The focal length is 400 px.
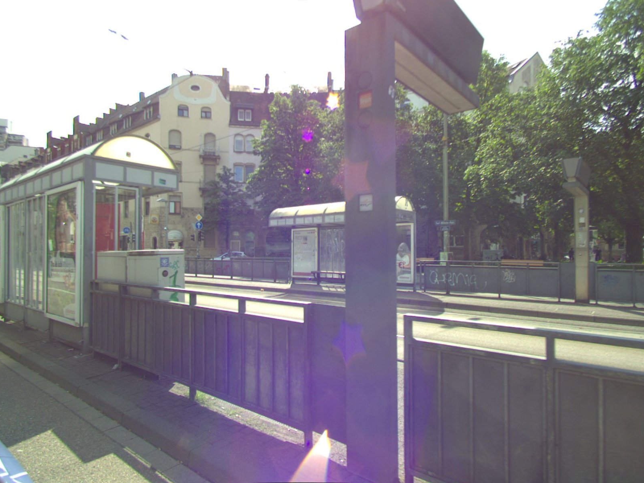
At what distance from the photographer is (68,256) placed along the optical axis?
5.29 metres

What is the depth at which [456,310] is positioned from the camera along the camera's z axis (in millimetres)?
9782

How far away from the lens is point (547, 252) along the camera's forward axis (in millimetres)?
41320

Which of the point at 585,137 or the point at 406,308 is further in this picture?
the point at 585,137

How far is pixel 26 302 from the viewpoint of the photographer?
6.61m

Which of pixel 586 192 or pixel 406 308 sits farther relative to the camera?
pixel 586 192

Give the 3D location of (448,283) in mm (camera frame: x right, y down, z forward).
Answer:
(3711, 1200, 12040)

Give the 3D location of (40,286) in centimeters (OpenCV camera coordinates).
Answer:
(-438, 68, 605)

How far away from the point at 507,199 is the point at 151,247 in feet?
81.9

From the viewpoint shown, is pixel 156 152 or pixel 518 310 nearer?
pixel 156 152

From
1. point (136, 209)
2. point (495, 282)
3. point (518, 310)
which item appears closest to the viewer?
point (136, 209)

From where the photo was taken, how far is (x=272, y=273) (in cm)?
1665

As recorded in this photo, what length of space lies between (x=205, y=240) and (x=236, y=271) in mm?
26919

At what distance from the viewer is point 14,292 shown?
6.95m

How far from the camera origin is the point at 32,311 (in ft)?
21.1

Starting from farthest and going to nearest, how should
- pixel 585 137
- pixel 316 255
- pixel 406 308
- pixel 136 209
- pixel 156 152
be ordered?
pixel 585 137 > pixel 316 255 > pixel 406 308 > pixel 156 152 > pixel 136 209

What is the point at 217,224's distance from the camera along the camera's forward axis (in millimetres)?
39749

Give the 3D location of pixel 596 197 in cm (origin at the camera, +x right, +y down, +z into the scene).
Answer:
(1233, -191, 1862)

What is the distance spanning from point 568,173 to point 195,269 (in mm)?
17519

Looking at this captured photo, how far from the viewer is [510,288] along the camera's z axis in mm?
11007

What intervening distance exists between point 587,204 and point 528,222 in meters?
5.08

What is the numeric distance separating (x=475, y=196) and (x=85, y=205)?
22.4m

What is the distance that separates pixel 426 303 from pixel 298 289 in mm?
4569
